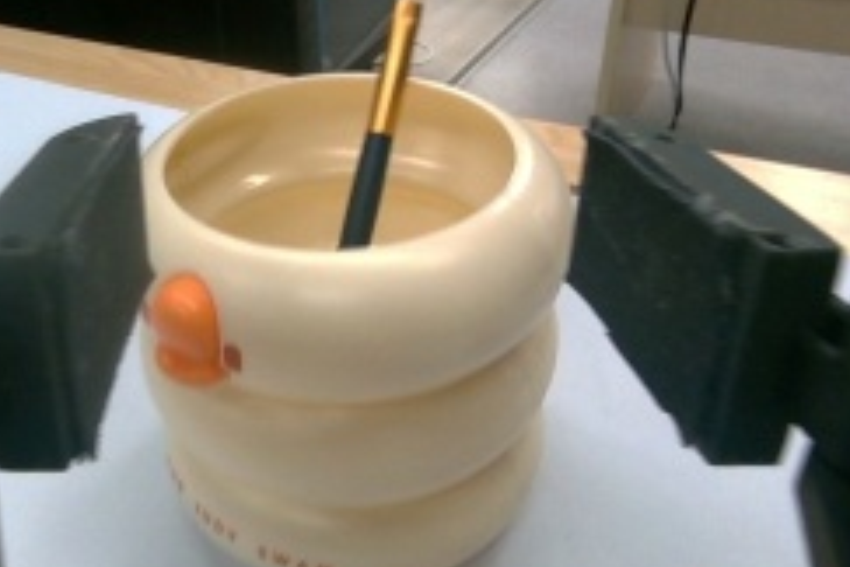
Which is the more distant of the thin brush and the small orange duck?
The thin brush sits farther back.
What would a ruler say the small orange duck is, lengthwise?
About 0.020 m, I think.
